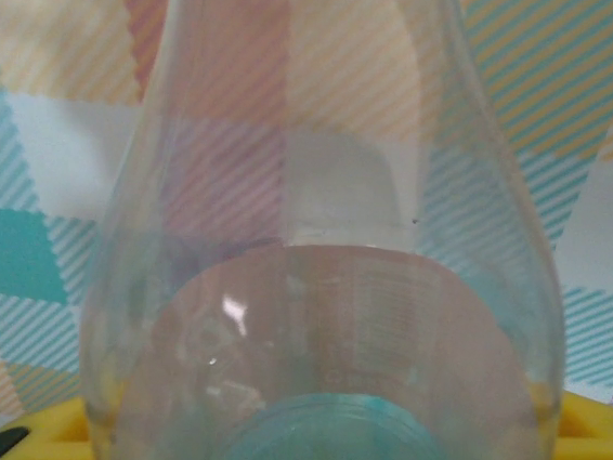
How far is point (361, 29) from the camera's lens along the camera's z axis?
0.180 meters

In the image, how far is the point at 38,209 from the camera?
30.7 cm

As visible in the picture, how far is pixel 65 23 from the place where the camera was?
23.5cm

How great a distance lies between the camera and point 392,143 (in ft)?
0.731

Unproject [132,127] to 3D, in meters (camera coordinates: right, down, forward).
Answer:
(-0.106, -0.063, 0.261)

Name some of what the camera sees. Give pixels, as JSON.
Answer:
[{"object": "red-capped clear bottle", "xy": [322, 231]}]

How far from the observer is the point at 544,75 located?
0.694 ft

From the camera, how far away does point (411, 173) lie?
0.235 metres

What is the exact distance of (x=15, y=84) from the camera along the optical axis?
0.259 metres

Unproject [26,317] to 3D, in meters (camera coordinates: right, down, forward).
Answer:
(-0.241, 0.076, 0.372)

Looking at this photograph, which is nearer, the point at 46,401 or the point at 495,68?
the point at 495,68

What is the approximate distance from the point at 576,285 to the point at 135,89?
0.303 m

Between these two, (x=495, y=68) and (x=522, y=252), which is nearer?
(x=495, y=68)

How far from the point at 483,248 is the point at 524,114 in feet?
0.276

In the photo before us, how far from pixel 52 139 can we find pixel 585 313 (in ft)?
1.222

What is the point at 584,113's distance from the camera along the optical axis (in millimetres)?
218

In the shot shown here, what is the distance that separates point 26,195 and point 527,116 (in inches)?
12.91

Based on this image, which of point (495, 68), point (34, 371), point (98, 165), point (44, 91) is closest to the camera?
point (495, 68)
